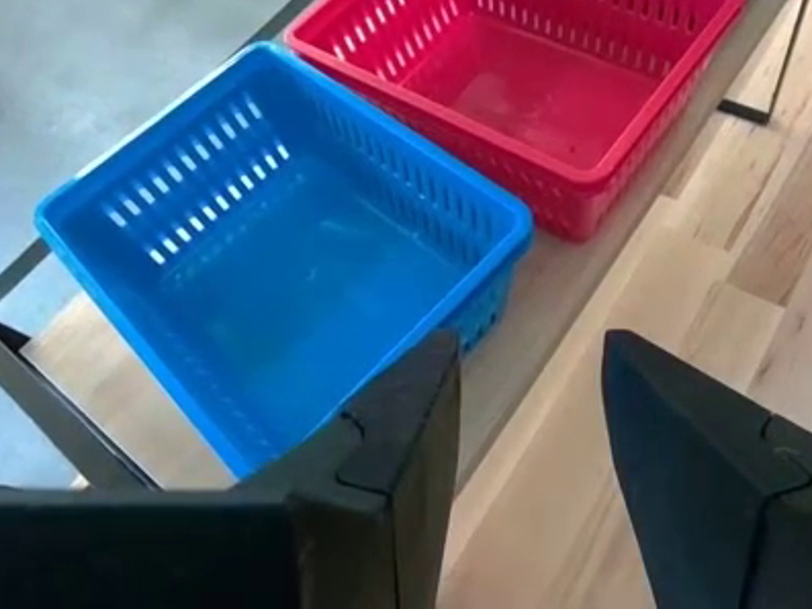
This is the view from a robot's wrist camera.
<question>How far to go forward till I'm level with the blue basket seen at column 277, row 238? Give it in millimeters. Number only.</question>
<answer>181</answer>
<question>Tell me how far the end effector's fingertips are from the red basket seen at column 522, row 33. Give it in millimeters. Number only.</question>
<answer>270</answer>
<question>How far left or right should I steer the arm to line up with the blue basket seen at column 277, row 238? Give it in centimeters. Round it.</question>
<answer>10 left</answer>
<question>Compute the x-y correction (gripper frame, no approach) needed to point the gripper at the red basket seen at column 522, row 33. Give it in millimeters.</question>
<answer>9 right, 42 up</answer>
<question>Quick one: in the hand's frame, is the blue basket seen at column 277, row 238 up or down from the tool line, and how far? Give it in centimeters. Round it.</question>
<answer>4 down</answer>
